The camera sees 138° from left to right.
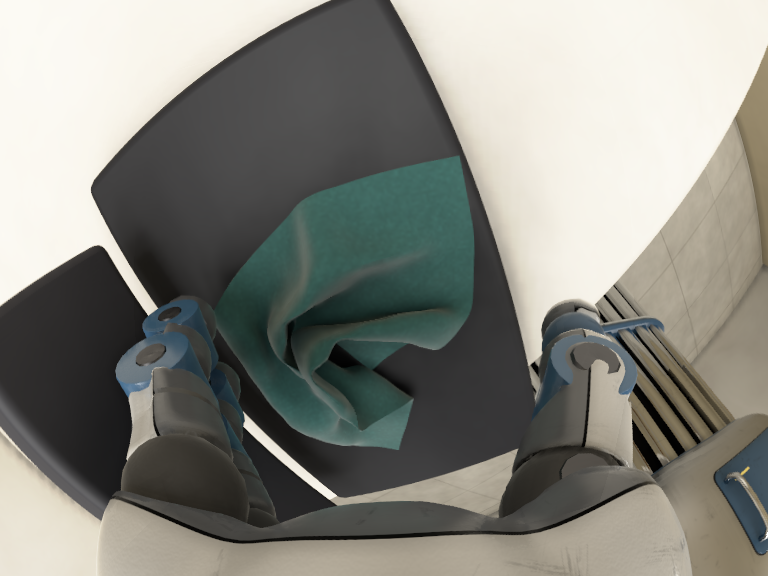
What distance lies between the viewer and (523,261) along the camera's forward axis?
0.536 ft

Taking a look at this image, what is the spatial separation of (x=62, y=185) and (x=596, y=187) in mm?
336

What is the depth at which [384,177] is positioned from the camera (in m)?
0.121

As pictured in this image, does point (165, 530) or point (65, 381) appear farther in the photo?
point (65, 381)

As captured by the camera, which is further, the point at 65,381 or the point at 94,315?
the point at 94,315

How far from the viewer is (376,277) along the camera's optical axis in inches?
5.48

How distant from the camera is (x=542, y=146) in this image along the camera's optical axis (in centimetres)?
13.6

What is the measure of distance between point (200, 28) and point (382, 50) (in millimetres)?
98

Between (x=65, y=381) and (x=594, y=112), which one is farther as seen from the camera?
(x=594, y=112)

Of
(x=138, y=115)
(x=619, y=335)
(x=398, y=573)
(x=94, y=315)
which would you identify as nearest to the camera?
(x=398, y=573)

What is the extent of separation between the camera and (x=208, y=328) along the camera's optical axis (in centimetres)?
9.9

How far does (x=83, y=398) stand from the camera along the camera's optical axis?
67 millimetres

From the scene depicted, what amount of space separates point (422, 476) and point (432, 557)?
8.97 inches

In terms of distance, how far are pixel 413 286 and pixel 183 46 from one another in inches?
6.74

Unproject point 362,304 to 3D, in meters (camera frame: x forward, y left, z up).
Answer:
(0.146, 0.010, -0.008)

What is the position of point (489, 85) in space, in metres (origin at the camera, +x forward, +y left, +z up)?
(0.123, -0.050, 0.095)

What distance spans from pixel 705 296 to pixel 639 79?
5.987 ft

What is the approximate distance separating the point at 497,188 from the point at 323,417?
14.8 centimetres

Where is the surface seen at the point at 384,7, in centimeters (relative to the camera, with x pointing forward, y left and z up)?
(9.1, 0.0, 11.0)

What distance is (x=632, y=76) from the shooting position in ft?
0.372

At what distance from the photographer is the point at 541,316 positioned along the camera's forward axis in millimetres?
180

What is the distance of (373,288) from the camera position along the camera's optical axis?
14.3 centimetres

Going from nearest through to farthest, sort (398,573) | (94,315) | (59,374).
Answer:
(398,573), (59,374), (94,315)
